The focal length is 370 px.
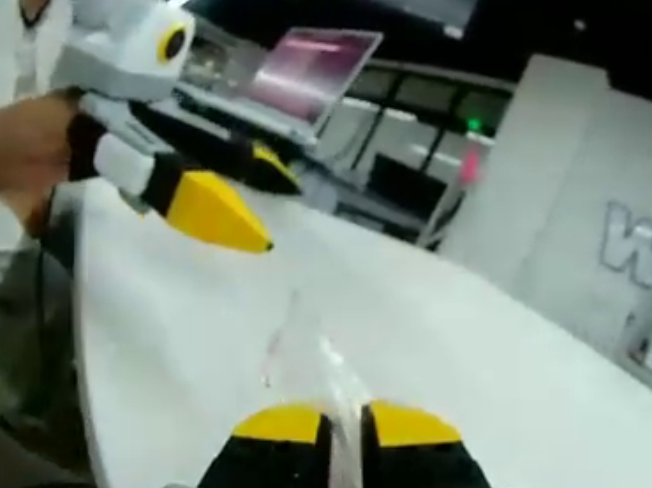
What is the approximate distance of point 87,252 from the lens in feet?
0.601

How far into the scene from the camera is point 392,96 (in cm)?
340.2

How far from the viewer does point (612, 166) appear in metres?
1.661

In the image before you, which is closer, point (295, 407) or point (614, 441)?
point (295, 407)

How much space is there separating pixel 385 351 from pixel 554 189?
2.121 metres

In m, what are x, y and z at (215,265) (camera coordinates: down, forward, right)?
(0.016, 0.268, -0.082)

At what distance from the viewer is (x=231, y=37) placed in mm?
3878

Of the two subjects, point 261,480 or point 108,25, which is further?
point 108,25

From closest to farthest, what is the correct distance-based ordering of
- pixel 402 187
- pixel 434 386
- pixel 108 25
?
pixel 108 25 → pixel 434 386 → pixel 402 187

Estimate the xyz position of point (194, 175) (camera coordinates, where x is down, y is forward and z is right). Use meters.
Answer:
(-0.031, 0.161, -0.060)

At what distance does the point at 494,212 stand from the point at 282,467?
2.312 metres

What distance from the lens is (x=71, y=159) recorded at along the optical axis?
0.183 m

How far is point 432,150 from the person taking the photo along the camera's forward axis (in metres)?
3.011

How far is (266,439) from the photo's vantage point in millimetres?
85

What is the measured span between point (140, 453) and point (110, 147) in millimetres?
138

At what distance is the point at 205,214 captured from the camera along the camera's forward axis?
163 mm

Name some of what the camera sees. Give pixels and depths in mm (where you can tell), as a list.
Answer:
- table (541, 393): 307 mm
- bag (316, 358)
- open laptop (316, 71): 569 mm

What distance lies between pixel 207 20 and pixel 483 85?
10.924 ft
